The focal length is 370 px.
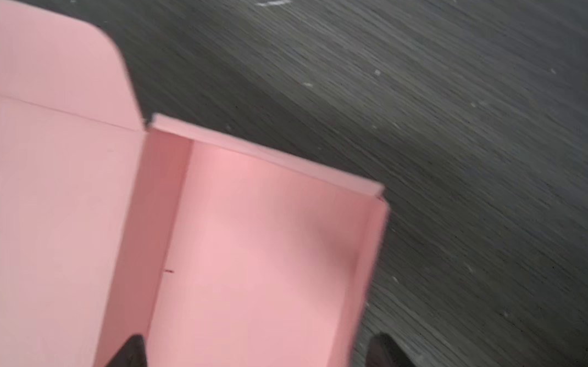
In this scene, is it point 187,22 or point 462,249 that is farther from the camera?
point 187,22

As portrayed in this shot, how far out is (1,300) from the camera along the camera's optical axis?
15.8 cm

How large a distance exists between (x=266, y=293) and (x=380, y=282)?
0.203 feet

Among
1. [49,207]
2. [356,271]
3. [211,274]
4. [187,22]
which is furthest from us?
[187,22]

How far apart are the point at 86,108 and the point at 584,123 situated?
251 millimetres

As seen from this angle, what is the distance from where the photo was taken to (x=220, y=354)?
0.680 feet

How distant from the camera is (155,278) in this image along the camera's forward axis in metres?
0.21

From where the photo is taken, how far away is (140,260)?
0.18 m

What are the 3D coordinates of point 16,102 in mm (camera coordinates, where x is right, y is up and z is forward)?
(-119, 32, 144)

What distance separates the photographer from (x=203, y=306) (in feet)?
0.69

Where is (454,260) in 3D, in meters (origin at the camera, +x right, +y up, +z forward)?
(0.083, -0.037, 0.209)

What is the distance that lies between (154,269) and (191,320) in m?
0.03

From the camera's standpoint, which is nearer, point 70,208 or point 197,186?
point 70,208

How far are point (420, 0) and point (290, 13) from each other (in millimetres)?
82

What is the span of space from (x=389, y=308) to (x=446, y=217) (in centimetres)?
5.5

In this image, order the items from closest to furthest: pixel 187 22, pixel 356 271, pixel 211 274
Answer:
pixel 356 271, pixel 211 274, pixel 187 22

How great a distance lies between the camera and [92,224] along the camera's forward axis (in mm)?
158

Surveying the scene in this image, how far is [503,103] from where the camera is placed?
217 mm

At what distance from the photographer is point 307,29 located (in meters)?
0.23

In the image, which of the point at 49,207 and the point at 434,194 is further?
the point at 434,194

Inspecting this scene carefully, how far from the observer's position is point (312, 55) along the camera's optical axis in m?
0.23

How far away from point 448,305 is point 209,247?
130 mm

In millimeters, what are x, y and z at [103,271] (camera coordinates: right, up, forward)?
(-86, -36, 162)
